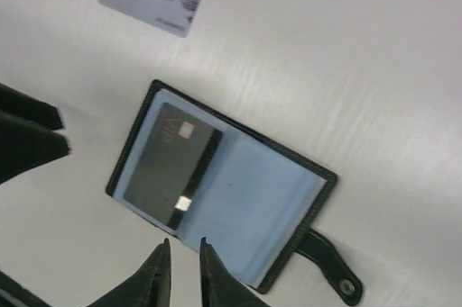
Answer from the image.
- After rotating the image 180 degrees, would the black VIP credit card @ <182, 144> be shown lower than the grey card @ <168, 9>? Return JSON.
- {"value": "no"}
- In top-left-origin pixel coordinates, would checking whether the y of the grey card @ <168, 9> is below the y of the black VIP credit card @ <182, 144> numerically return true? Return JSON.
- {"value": "yes"}
